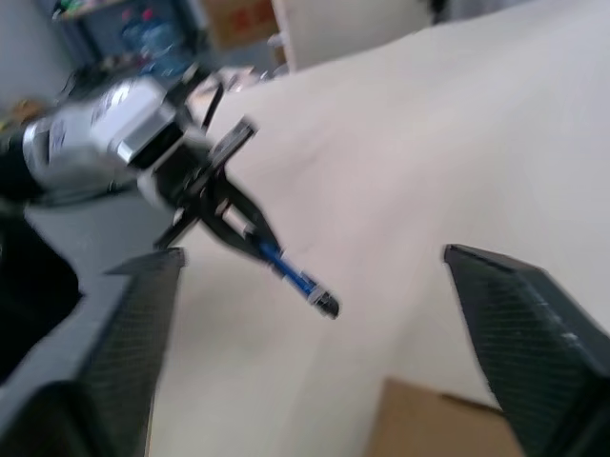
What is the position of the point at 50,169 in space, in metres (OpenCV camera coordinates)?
(-0.197, -0.046, 0.296)

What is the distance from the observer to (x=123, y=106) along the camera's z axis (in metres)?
0.229

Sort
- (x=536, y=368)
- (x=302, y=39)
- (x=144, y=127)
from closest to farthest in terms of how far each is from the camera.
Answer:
1. (x=536, y=368)
2. (x=144, y=127)
3. (x=302, y=39)

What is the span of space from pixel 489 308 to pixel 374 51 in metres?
0.693

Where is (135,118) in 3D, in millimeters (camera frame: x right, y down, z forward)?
(-98, -66, 224)

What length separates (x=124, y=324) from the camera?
0.065 meters

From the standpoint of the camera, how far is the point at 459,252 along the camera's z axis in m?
0.095

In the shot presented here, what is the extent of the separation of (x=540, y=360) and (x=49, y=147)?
0.333 meters

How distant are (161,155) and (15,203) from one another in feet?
0.655

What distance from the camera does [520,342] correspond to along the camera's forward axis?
69 millimetres

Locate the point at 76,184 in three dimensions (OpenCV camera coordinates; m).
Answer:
(-0.182, -0.036, 0.305)

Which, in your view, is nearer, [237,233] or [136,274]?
[136,274]

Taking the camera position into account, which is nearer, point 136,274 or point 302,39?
point 136,274

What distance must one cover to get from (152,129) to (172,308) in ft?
0.521

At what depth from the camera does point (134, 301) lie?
0.070m

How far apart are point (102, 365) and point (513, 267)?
7.7cm

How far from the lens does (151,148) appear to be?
0.224 metres

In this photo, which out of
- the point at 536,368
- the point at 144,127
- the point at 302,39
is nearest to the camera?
the point at 536,368

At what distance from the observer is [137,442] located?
0.227ft

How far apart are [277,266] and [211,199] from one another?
60mm

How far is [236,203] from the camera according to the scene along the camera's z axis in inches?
9.71

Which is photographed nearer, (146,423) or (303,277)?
(146,423)

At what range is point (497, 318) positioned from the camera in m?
0.077
